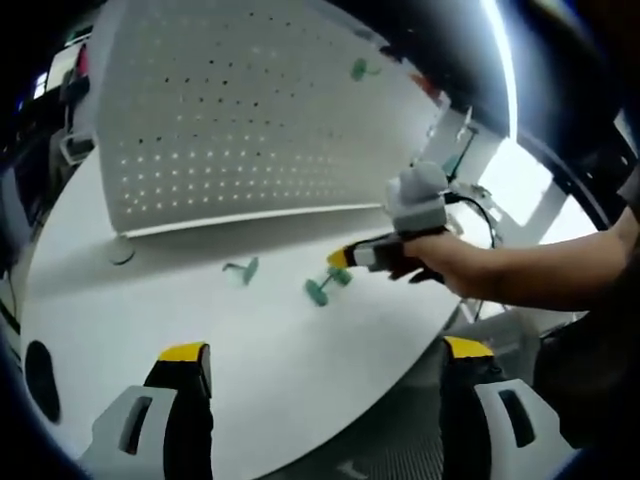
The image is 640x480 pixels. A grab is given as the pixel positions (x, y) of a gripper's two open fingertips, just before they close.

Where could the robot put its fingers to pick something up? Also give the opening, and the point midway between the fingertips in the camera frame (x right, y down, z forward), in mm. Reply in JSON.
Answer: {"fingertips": [[241, 260], [259, 281]], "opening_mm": 45, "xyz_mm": [-104, 37, 288]}

